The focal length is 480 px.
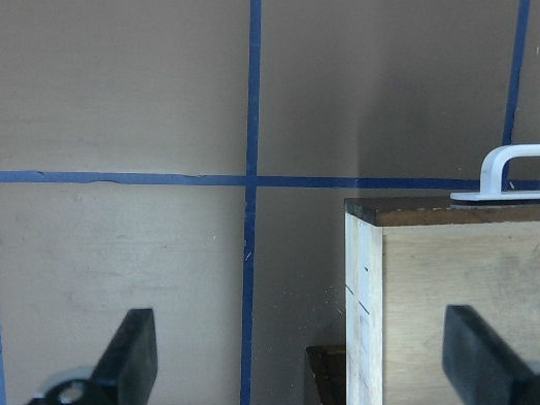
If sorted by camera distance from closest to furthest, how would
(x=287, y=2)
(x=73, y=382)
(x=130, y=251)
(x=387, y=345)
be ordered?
1. (x=73, y=382)
2. (x=387, y=345)
3. (x=287, y=2)
4. (x=130, y=251)

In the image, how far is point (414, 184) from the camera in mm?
454

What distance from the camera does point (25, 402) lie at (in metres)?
0.466

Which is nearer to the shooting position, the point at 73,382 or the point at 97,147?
the point at 73,382

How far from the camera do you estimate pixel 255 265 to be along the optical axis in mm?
457

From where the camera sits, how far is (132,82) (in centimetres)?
41.7

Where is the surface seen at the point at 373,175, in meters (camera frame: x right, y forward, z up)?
(0.096, 0.449, 0.025)

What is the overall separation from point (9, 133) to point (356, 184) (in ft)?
1.025

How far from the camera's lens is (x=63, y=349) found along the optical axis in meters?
0.460

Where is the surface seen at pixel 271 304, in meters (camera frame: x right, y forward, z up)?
(0.001, 0.465, -0.098)

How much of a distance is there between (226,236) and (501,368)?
354 mm

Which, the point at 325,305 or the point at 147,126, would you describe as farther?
the point at 325,305

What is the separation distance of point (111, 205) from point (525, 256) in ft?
1.119

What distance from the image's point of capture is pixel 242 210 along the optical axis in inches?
17.56

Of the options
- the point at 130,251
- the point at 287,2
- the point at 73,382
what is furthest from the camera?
the point at 130,251

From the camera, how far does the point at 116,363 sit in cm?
11.2

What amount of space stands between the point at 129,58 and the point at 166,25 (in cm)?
4.3

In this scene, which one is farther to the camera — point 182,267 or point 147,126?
point 182,267

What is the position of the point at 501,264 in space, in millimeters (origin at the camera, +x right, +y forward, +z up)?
(167, 350, -45)

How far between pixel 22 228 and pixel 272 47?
27.7 centimetres

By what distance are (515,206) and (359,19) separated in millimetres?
226

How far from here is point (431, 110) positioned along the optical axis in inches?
17.36

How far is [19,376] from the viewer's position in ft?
1.514
